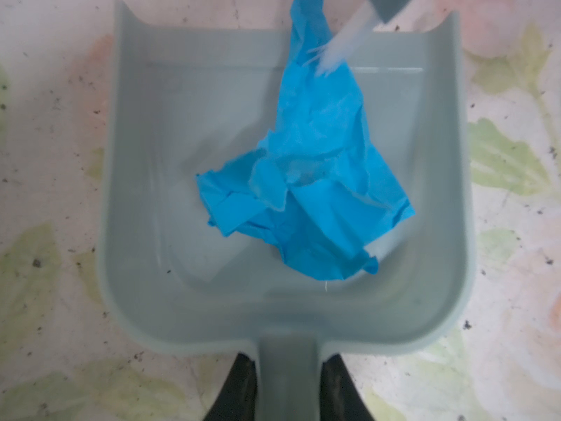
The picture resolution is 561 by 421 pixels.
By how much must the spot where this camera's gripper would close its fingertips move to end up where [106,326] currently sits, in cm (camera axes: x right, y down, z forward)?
(-7.5, -0.3, 0.7)

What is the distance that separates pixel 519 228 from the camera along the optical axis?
4.10 inches

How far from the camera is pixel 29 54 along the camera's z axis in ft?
0.33

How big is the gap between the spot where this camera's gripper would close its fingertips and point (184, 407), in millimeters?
53

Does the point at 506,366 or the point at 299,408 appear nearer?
the point at 299,408

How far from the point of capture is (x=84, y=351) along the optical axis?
103 mm

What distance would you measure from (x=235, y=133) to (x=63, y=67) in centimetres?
7.7

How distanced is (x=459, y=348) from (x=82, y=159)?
18.0cm

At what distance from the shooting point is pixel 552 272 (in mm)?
105

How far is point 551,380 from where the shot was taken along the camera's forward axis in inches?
4.16

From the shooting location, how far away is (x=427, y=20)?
102mm

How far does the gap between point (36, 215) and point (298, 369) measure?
0.388 feet

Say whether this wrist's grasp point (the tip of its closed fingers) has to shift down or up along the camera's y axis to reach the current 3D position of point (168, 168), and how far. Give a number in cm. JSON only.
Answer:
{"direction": "up", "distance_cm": 6.4}

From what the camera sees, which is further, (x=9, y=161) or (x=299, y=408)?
(x=9, y=161)

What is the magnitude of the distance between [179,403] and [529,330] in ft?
0.52

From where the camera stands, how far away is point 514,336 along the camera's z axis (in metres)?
0.10

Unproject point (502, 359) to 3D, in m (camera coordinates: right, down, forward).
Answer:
(0.101, 0.063, 0.105)

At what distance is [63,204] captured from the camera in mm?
102

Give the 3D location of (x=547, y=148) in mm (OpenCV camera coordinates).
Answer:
(123, -27, 104)

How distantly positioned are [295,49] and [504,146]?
102 mm

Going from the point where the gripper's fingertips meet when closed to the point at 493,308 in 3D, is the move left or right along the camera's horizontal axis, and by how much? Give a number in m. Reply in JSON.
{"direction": "right", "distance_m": 0.094}

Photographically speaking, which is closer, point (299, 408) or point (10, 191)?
point (299, 408)

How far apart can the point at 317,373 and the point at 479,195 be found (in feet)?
0.33

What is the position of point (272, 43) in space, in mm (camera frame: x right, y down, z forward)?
(-3, -66, 98)

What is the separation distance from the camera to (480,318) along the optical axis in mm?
105
